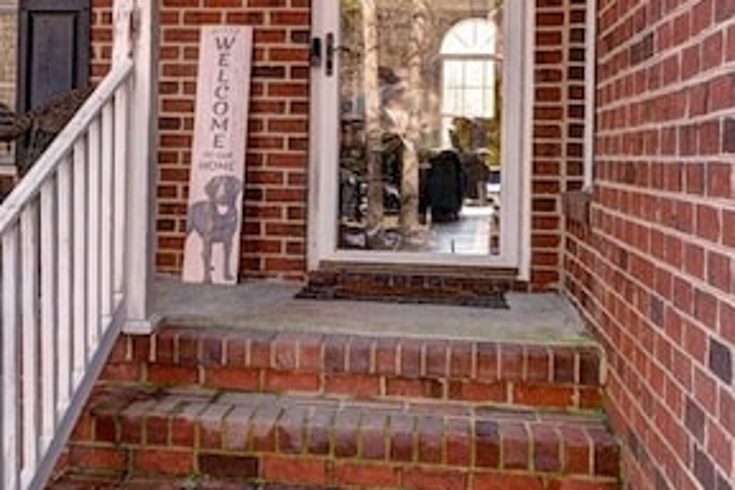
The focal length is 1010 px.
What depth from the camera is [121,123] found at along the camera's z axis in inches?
112

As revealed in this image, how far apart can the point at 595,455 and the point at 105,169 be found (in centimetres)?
150

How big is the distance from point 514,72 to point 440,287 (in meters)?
0.99

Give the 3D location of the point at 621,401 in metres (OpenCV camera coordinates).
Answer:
(0.63, 0.39, 2.62)

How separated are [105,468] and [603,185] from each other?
164cm

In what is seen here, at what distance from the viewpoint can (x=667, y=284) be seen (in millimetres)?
2173

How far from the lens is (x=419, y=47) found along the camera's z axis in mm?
4476

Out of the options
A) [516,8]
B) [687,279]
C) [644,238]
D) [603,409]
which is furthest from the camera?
[516,8]

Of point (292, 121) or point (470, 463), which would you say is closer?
point (470, 463)

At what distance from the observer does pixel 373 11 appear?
448 centimetres

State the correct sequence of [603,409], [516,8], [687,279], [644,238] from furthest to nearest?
[516,8]
[603,409]
[644,238]
[687,279]

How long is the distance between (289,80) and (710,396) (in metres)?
2.91

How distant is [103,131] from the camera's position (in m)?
2.74

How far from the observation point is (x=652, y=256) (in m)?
2.34

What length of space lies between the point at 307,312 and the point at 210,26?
161cm

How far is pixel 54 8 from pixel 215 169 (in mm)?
1084

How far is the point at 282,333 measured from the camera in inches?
118

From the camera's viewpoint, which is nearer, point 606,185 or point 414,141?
point 606,185

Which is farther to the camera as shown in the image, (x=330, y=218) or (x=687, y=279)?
(x=330, y=218)

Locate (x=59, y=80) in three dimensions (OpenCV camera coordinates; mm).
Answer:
(-1417, -759, 4491)

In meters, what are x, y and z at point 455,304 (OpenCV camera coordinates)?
(0.31, 0.22, 3.74)

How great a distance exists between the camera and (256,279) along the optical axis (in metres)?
4.41

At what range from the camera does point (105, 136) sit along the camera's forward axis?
276cm
